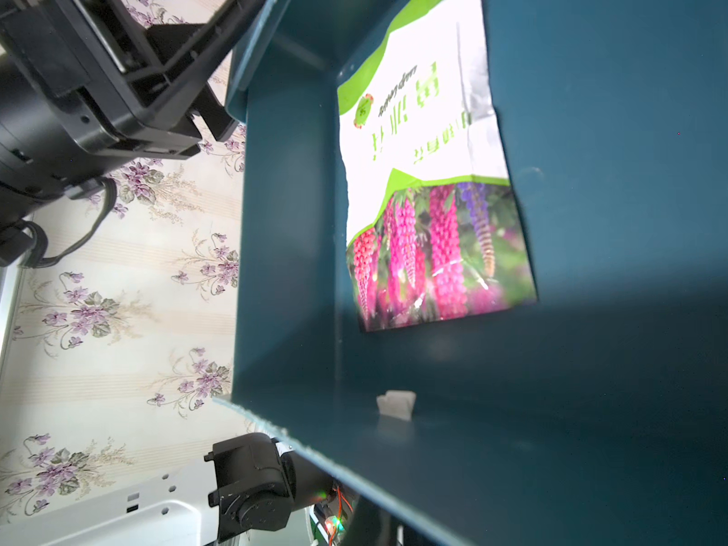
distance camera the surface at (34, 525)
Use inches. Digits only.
11.2
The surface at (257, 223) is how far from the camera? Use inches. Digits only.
6.3
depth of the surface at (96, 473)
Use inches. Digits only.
21.5
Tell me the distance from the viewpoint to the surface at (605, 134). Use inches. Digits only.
2.8
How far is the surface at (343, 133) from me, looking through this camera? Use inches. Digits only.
7.1
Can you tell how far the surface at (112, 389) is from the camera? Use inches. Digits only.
21.6
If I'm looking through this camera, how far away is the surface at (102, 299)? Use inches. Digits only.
21.2
